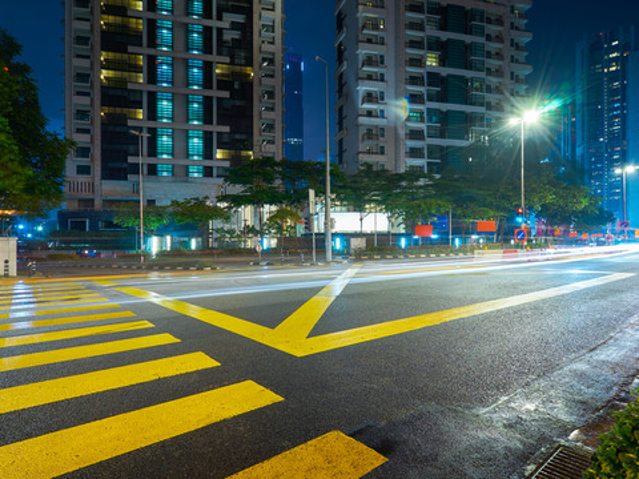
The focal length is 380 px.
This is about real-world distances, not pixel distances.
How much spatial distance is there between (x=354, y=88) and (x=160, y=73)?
30.5 metres

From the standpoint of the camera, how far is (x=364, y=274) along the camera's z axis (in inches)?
632

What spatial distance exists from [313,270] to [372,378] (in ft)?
47.5

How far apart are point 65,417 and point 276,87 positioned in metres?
66.9

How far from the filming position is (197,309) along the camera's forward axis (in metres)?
8.16

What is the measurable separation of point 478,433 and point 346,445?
42.2 inches

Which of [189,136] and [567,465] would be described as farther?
[189,136]

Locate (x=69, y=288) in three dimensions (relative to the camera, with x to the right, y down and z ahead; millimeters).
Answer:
(-8290, 1612, 12075)

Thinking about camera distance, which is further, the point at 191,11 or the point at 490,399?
the point at 191,11

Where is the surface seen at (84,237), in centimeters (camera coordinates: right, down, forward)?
(-2508, -22, 3893)

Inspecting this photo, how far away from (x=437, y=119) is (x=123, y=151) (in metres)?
51.2

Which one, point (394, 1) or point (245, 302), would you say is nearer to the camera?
point (245, 302)

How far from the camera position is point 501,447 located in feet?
9.60

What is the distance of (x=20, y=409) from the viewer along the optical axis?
129 inches

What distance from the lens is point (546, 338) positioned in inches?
240

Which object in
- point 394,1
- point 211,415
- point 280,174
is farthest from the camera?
point 394,1

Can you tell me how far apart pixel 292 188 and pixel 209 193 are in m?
18.3

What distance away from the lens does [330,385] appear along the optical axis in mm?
4006

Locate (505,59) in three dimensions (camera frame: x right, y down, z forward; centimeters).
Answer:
(3343, -3280, 7295)

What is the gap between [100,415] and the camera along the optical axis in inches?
126

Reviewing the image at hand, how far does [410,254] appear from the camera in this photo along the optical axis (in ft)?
108

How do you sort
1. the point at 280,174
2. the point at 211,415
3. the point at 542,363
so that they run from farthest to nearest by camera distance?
the point at 280,174, the point at 542,363, the point at 211,415

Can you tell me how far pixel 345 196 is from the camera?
40496mm
